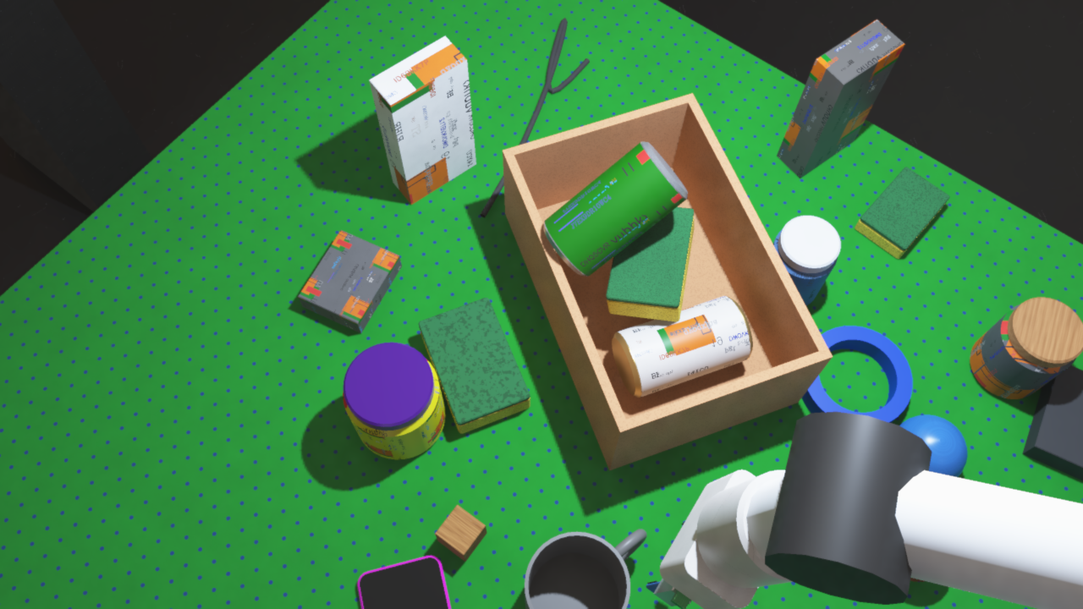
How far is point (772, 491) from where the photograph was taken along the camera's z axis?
0.56 m

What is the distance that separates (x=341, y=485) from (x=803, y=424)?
0.52 meters

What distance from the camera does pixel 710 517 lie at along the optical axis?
62.8cm

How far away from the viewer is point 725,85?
1.12 m

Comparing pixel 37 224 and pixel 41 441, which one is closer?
pixel 41 441

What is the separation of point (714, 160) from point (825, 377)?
0.797ft

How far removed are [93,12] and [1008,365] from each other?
2.16m

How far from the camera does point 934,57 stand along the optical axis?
7.409ft

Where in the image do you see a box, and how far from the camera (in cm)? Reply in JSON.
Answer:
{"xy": [426, 118], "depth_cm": 93.8}

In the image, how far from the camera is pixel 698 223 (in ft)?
3.40

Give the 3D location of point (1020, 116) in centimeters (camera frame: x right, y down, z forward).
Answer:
(108.1, -42.5, 219.0)

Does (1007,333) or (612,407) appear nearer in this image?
(612,407)

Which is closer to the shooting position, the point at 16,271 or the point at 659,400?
the point at 659,400

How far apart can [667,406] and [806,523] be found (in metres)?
0.34

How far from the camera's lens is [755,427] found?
37.14 inches

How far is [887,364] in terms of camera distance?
0.96 metres

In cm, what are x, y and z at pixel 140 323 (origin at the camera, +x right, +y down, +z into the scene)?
(-40.6, 1.9, 98.3)

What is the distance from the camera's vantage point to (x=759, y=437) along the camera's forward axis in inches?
36.97
